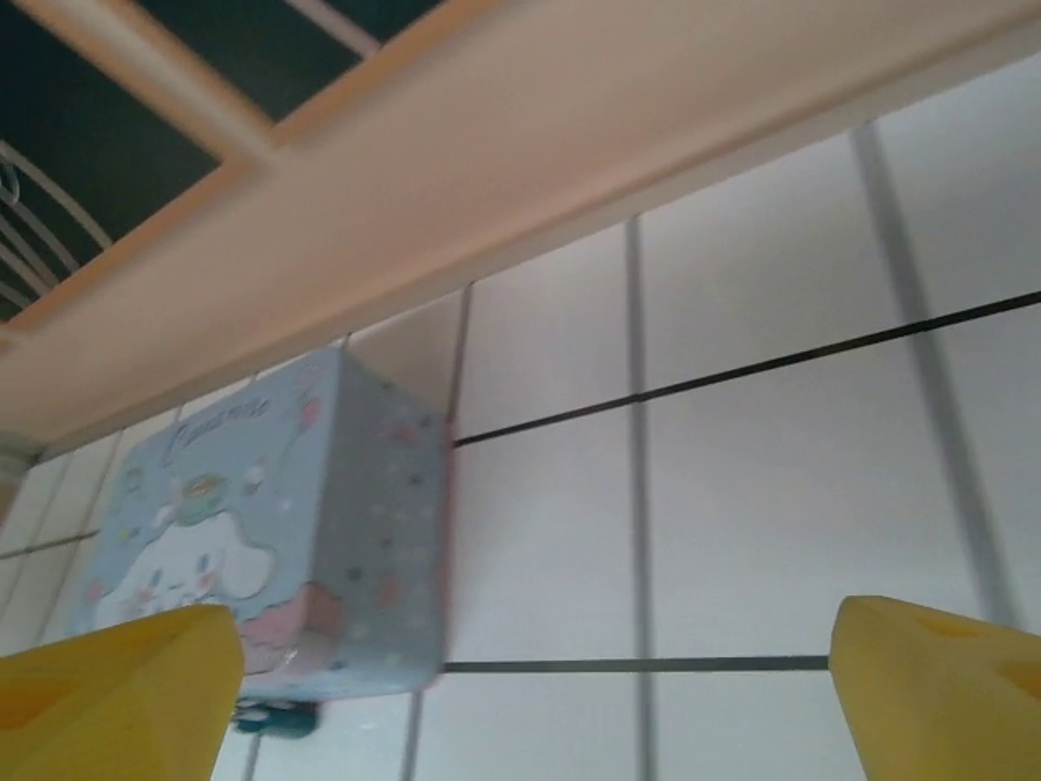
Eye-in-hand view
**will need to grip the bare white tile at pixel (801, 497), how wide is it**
About 9.1cm.

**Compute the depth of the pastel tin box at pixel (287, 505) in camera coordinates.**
The camera is 23.6cm from the pastel tin box at pixel (287, 505).

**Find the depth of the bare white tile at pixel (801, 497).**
Its depth is about 20.4cm.

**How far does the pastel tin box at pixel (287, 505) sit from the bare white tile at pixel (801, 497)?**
Just about 17.9cm.

